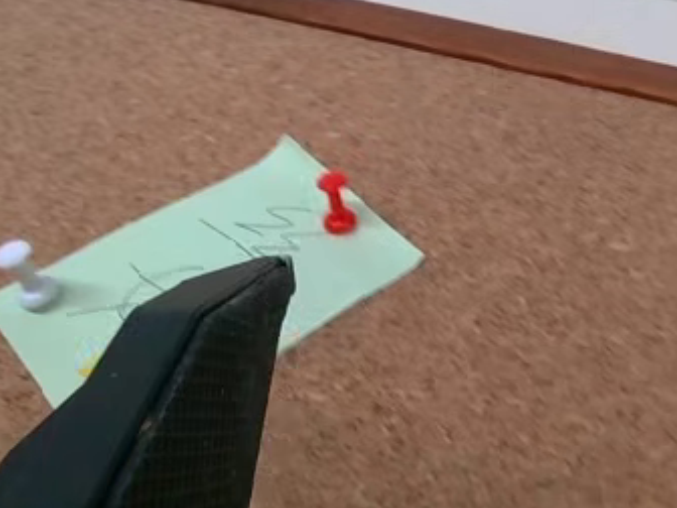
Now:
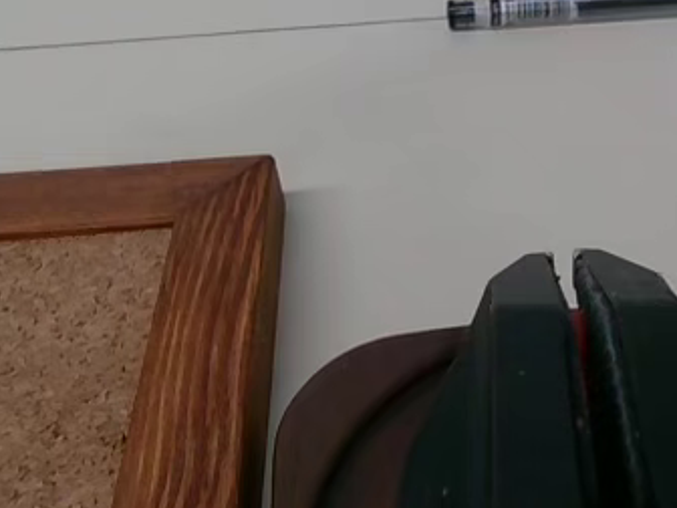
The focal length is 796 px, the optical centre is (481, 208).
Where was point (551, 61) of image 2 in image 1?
out of view
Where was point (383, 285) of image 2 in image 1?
out of view
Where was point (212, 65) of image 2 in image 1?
out of view
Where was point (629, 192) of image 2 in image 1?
out of view
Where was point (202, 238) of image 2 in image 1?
out of view
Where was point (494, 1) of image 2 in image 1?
out of view
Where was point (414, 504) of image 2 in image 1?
on the gripper
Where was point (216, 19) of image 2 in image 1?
out of view
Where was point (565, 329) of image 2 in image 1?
on the gripper
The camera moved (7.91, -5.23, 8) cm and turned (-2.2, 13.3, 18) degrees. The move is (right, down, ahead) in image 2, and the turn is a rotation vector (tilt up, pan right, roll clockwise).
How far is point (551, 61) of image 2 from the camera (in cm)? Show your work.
Same point in image 1: out of view, so can't triangulate
Depth: about 22.4 cm
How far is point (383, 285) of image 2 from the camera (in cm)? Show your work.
Same point in image 1: out of view, so can't triangulate
Depth: about 16.2 cm
